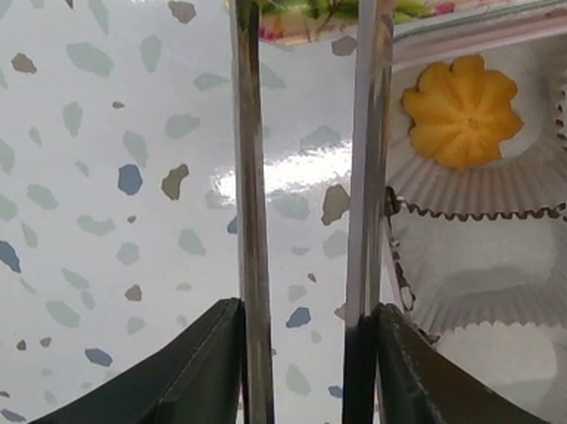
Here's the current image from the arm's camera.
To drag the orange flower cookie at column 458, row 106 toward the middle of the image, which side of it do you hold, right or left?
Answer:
left
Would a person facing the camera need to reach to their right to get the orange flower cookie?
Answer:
no
